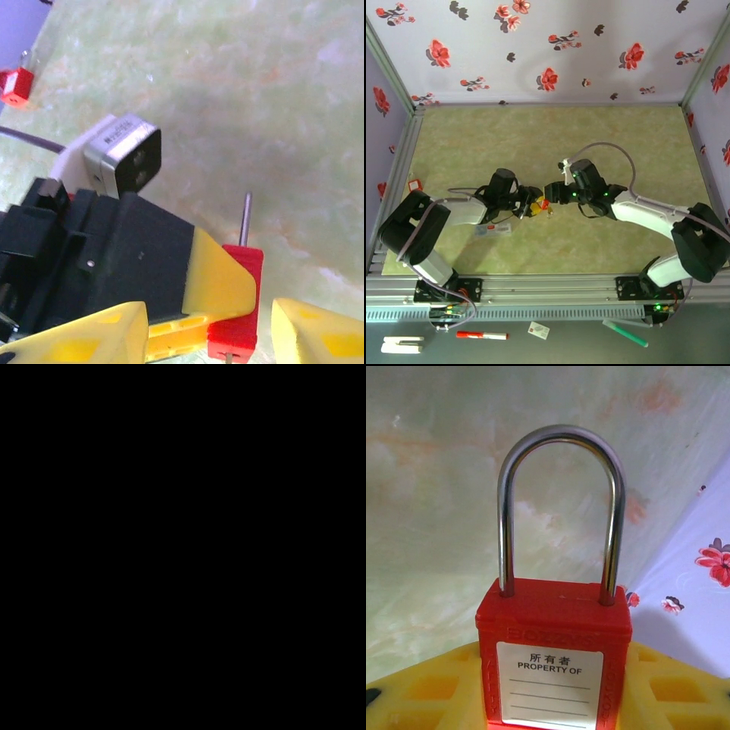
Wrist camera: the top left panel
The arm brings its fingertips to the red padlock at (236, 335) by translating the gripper 1.1 cm to the right, 3.6 cm down and 2.3 cm forward.
